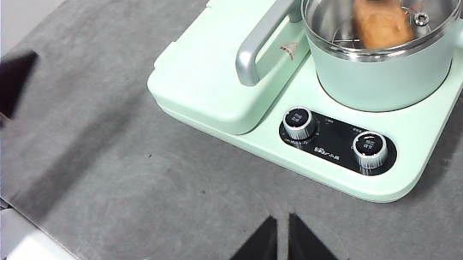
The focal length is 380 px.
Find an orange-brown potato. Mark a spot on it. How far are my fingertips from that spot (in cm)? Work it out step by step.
Where the fingertips would meet: pixel (283, 229), depth ≈ 12.3 cm
Orange-brown potato: pixel (382, 26), depth ≈ 38.0 cm
Ahead = object depth - fingertip depth = 38.0 - 12.3 = 25.7 cm
Right of the fingertips ≈ 9.9 cm
Down from the fingertips ≈ -13.8 cm
Distance = √(ahead² + right² + down²) = √(25.7² + 9.9² + (-13.8)²) = 30.8 cm
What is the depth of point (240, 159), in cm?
49.8
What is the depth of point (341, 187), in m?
0.391
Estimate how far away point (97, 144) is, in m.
0.577
